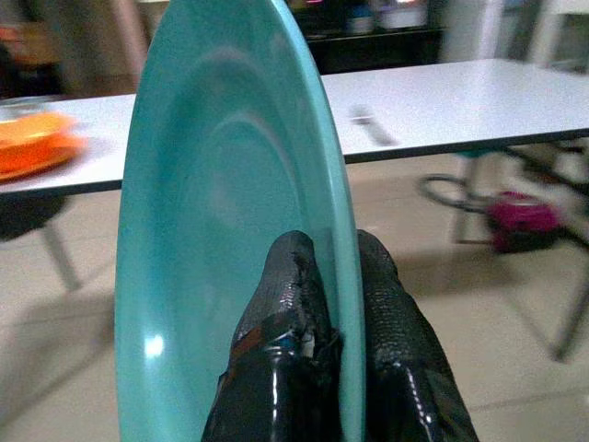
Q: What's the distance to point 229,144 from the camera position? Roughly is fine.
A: Approximately 14 centimeters.
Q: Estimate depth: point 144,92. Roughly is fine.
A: Approximately 17 centimeters.
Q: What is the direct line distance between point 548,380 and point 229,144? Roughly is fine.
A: Approximately 108 centimeters.
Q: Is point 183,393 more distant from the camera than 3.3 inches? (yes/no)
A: Yes.
